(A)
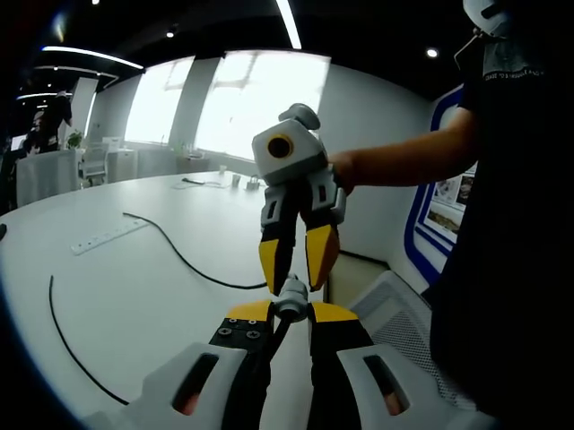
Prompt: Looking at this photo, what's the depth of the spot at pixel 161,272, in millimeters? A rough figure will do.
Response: 337 millimeters

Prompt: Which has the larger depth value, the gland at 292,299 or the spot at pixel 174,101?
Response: The spot at pixel 174,101

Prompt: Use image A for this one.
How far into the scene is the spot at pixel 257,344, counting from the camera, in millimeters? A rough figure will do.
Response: 66 millimeters

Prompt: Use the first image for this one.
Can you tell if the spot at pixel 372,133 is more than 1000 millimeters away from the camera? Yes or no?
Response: Yes

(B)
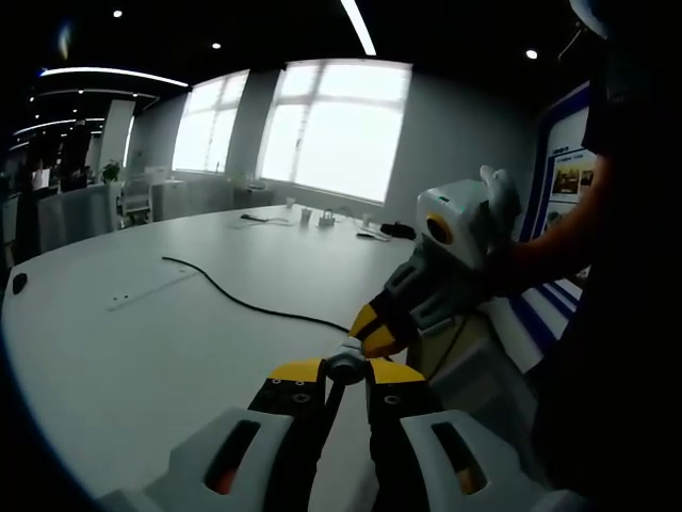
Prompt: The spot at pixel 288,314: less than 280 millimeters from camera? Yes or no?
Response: No

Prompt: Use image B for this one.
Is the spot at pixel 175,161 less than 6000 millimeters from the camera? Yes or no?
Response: Yes

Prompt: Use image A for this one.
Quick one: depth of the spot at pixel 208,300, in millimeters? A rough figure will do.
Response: 321 millimeters

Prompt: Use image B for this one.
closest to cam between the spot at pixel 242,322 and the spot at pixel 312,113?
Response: The spot at pixel 242,322

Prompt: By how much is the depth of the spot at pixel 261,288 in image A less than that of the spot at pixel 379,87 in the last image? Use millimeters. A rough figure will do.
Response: 1676 millimeters

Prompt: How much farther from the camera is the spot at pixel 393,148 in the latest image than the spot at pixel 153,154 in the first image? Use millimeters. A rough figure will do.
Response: 704 millimeters

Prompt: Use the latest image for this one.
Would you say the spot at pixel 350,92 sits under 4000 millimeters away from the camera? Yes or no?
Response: Yes

